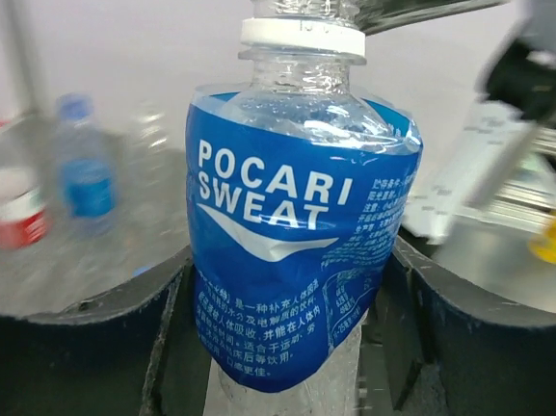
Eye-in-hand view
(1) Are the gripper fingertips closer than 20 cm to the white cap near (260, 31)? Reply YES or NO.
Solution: YES
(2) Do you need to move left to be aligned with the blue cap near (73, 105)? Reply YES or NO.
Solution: YES
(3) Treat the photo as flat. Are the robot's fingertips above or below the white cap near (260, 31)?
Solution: In the photo, the robot's fingertips are below the white cap near (260, 31).
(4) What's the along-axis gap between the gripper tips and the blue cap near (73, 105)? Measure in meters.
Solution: The blue cap near (73, 105): 0.290 m.
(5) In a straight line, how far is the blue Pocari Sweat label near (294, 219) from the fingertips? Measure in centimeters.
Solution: The fingertips are 7.4 cm from the blue Pocari Sweat label near (294, 219).
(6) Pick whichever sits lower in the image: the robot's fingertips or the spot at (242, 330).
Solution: In the image, the spot at (242, 330) appears lower than the robot's fingertips.
